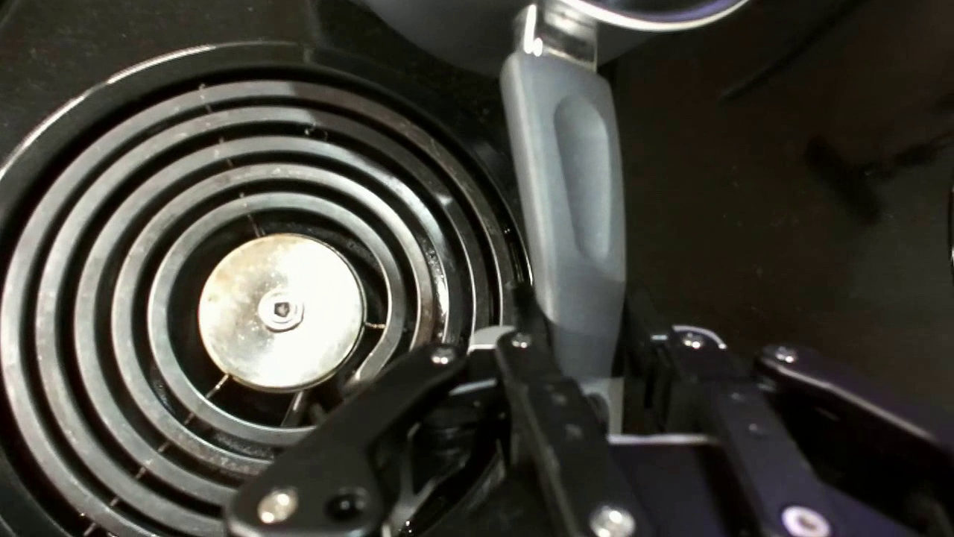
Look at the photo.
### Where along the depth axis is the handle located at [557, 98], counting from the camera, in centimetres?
Approximately 15.8cm

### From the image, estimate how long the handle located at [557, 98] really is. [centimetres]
Approximately 9.4cm

